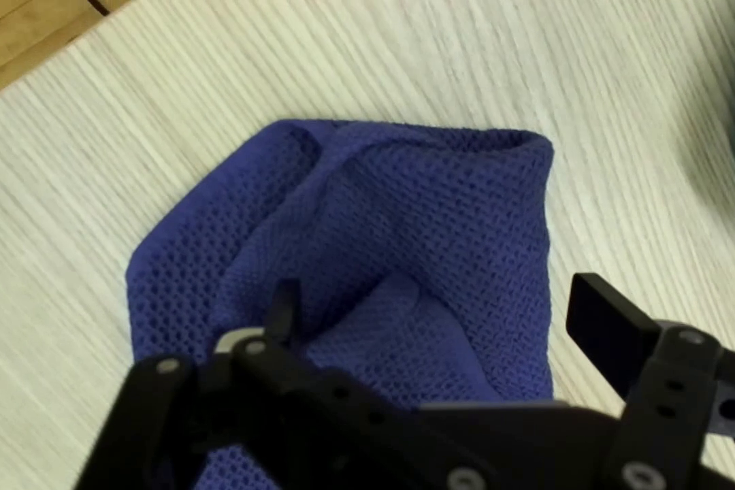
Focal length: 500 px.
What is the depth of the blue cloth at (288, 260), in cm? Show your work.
Physical span ≈ 16.4 cm
Endpoints: (133, 254), (546, 271)
Span in pixels = sqrt((546 - 133)^2 + (271 - 254)^2) = 413 px
Distance = focal length * physical span / span in pixels = 500 * 16.4 / 413 = 19.9 cm
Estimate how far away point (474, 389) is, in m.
0.216
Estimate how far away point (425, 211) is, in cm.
18.4
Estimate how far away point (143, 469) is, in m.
0.078
